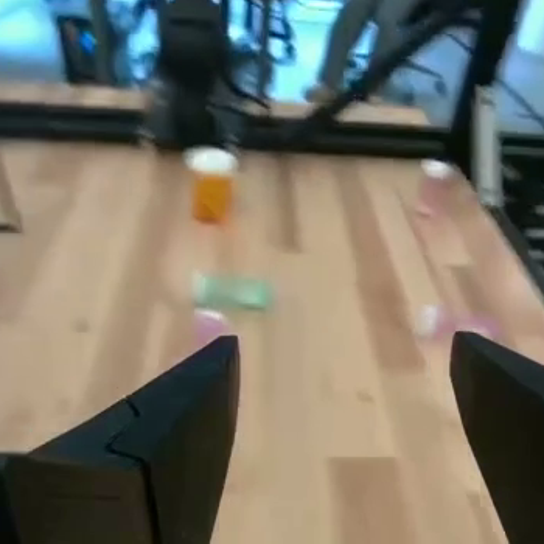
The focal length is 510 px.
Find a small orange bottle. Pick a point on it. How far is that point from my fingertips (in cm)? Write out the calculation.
Where the fingertips would meet: at (345, 357), depth ~ 11.0 cm
Small orange bottle: at (212, 163), depth ~ 50.7 cm
Ahead = object depth - fingertip depth = 50.7 - 11.0 = 39.7 cm
Right of the fingertips ~ -9.8 cm
Down from the fingertips ~ -12.5 cm
Total distance = sqrt(ahead**2 + right**2 + down**2) = sqrt(39.7**2 + (-9.8)**2 + (-12.5)**2) = 42.8 cm
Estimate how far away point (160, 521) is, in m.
0.063
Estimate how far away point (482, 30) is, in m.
0.599
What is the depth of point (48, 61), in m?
2.883
